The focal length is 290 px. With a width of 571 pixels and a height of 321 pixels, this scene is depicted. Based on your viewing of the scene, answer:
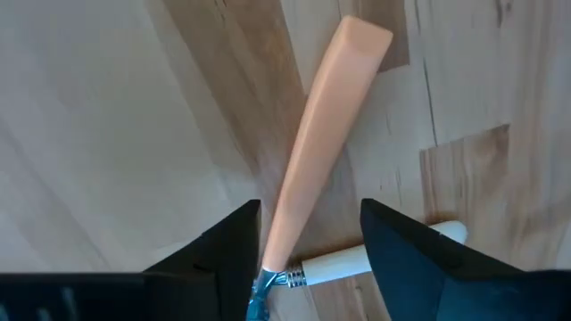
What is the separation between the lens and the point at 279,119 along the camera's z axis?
0.12m

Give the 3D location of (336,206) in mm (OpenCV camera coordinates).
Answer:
(24, 21, 138)

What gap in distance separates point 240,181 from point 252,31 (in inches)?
2.39

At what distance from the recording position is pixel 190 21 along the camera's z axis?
0.10 m

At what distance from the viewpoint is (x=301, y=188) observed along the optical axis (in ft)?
0.40

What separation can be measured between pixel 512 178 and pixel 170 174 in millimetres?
164

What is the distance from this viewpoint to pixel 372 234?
93 mm

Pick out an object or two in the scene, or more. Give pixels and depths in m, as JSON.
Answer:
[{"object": "salmon-handled fork", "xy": [321, 144], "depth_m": 0.115}, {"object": "white-handled fork", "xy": [357, 260], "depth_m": 0.148}]

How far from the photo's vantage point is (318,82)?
0.348 feet

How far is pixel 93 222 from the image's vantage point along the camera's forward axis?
0.415 feet

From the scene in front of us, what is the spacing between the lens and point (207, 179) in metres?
0.12

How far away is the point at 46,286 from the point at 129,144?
0.09 m

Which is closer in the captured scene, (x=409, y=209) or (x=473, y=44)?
(x=473, y=44)

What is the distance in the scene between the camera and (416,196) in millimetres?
141

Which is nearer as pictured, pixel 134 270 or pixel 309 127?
pixel 309 127

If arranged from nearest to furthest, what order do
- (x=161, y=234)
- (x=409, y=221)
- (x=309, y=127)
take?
(x=409, y=221), (x=309, y=127), (x=161, y=234)

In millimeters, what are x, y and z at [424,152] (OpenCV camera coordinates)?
(63, -5, 132)

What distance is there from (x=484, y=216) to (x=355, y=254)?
0.236ft
